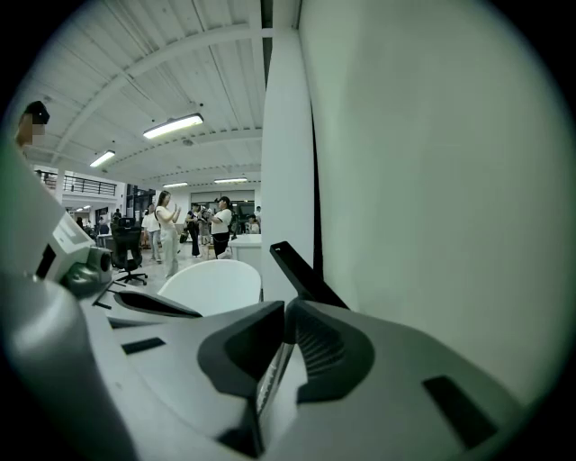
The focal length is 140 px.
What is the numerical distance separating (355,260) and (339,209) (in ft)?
0.442

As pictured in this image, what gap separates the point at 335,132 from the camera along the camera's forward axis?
296 mm

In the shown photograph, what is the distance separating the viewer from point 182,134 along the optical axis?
7.159 ft

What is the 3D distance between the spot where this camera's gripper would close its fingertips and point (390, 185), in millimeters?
181

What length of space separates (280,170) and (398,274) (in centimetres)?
52.2

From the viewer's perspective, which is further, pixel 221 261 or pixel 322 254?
pixel 221 261

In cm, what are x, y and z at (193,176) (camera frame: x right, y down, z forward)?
(-365.6, -209.8, 437.4)

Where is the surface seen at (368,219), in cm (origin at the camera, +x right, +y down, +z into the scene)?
(12.9, -2.0, 19.9)

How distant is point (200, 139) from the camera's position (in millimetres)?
2401

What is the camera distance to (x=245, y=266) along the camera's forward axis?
114.6 centimetres

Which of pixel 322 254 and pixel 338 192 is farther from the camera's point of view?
pixel 322 254

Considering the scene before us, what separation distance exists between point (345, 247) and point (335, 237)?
6.9cm

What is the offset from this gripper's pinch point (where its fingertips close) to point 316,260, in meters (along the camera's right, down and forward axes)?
(0.129, 0.074, 0.467)

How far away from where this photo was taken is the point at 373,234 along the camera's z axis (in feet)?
0.610

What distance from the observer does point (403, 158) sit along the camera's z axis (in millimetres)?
115

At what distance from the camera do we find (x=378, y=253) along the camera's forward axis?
6.86 inches

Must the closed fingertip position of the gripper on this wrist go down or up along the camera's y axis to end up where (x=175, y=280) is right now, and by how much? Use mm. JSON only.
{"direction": "down", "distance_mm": 322}

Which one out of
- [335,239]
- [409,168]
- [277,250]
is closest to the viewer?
[409,168]

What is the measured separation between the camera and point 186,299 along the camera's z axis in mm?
809

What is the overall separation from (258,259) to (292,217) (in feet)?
4.046

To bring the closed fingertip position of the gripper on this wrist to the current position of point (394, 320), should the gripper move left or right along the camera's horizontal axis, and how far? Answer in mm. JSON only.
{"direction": "right", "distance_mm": 140}

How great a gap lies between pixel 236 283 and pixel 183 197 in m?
5.521

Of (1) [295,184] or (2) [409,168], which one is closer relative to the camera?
(2) [409,168]

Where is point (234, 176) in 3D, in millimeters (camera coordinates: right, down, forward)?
(-1934, -1962, 4487)

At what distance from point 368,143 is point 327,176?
23.2 cm

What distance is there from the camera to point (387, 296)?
0.147 m

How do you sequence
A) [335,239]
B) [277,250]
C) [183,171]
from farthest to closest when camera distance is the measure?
[183,171], [335,239], [277,250]
